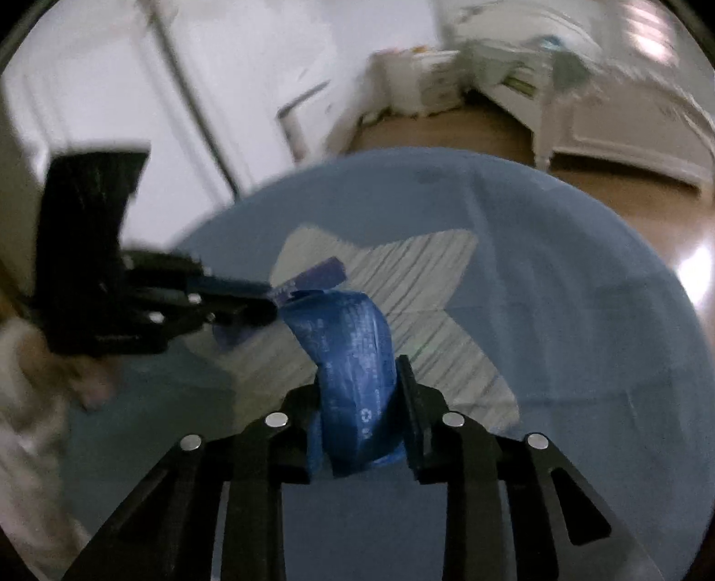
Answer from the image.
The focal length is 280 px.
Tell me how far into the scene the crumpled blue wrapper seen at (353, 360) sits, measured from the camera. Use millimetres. Roughly 98 millimetres.
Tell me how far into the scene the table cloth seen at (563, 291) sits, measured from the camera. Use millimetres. Roughly 142 millimetres.
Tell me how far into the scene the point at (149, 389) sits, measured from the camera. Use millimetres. Roughly 178 millimetres.
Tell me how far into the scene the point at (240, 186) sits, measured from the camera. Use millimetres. Roughly 691 millimetres.
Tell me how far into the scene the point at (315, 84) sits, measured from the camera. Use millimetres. Roughly 1223 millimetres.
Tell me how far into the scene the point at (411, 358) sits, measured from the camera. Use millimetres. Roughly 150 millimetres.
